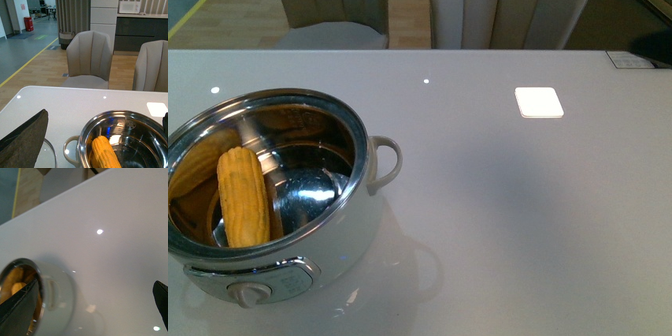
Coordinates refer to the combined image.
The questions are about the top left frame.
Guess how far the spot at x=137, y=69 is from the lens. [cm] 106.5 centimetres
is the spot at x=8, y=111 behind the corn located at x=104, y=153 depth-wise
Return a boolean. true
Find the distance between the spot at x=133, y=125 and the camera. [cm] 39.9 centimetres
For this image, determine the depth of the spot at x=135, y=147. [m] 0.405 metres
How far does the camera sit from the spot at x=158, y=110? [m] 0.637 metres
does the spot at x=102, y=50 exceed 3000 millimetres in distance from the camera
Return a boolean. false
